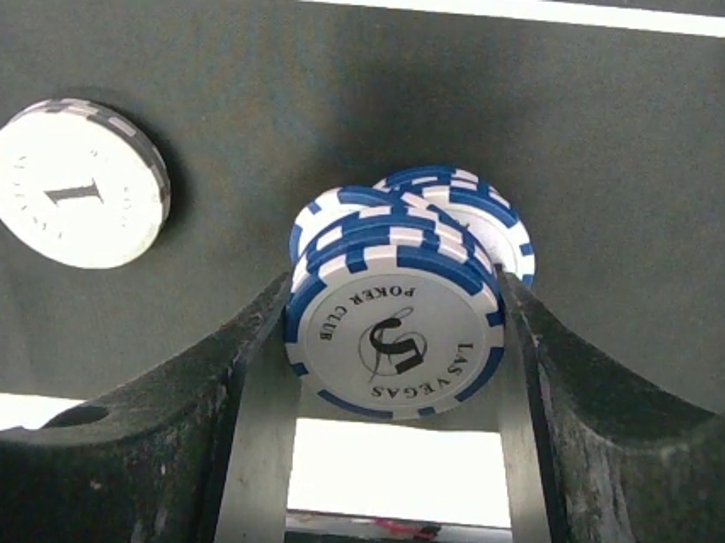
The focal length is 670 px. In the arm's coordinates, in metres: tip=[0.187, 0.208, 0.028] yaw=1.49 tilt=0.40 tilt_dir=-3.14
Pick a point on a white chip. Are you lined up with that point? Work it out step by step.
White chip: at (74, 188)
Going straight down, the gripper lands at: (401, 289)
Gap right in the picture ≈ -0.073 m
Gap up in the picture ≈ 0.021 m
Picture right, in the arm's axes = (cos(yaw), sin(yaw)) = (cos(1.49), sin(1.49)) = (0.081, 0.997)
Picture up, in the arm's axes = (-sin(yaw), cos(yaw)) = (-0.997, 0.081)
Move = gap right × picture right + gap up × picture up = -0.073 × (0.081, 0.997) + 0.021 × (-0.997, 0.081) = (-0.027, -0.071) m
Goal = tip + move = (0.187, 0.208) + (-0.027, -0.071) = (0.160, 0.137) m
Distance to move = √((-0.027)² + (-0.071)²) = 0.076 m
Lined up (within 0.02 m)? 0.076 ≥ 0.02, so no
